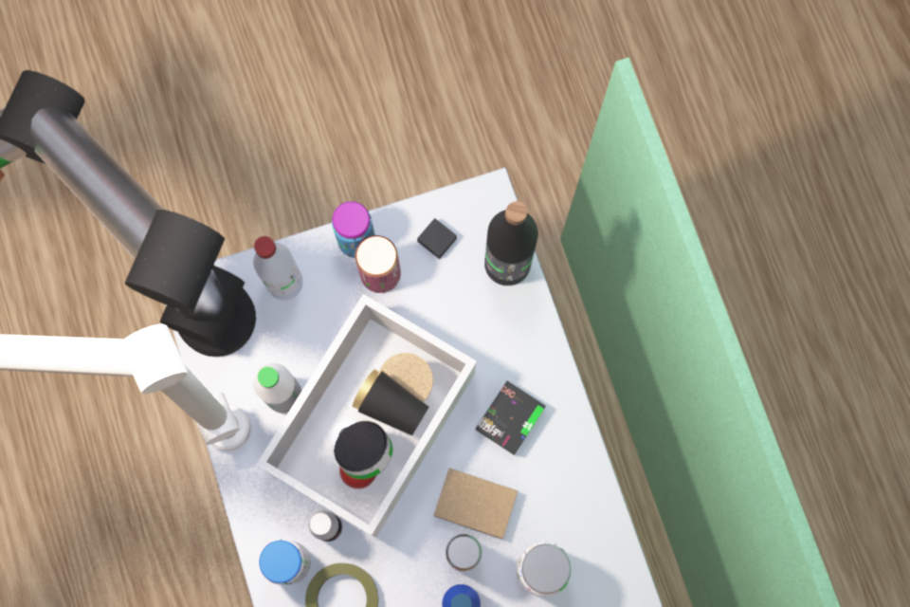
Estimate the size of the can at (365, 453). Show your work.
True size ≈ 8.8 cm
Edges: (346, 427), (379, 472)
Apparent size = √((379 - 346)² + (472 - 427)²) = 56 px
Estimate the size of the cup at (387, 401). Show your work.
True size ≈ 9.0 cm
Edges: (368, 390), (420, 421)
Apparent size = √((420 - 368)² + (421 - 390)²) = 61 px
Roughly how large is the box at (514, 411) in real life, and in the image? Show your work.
True size ≈ 9.2 cm
Edges: (494, 442), (526, 393)
Apparent size = √((526 - 494)² + (442 - 393)²) = 59 px
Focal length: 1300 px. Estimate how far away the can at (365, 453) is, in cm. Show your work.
Distance = focal length × true size / apparent size = 1300 × 8.8 / 56 = 204.3 cm
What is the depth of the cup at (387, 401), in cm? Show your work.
Distance = focal length × true size / apparent size = 1300 × 9.0 / 61 = 191.8 cm
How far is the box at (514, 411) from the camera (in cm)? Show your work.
Distance = focal length × true size / apparent size = 1300 × 9.2 / 59 = 202.7 cm
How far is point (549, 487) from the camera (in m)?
2.032
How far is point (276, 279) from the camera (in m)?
1.957
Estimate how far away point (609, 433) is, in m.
2.735
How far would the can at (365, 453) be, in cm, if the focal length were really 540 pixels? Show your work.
Distance = focal length × true size / apparent size = 540 × 8.8 / 56 = 84.9 cm
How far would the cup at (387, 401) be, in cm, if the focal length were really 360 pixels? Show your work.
Distance = focal length × true size / apparent size = 360 × 9.0 / 61 = 53.1 cm
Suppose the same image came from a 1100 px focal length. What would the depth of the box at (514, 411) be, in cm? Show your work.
Distance = focal length × true size / apparent size = 1100 × 9.2 / 59 = 171.5 cm
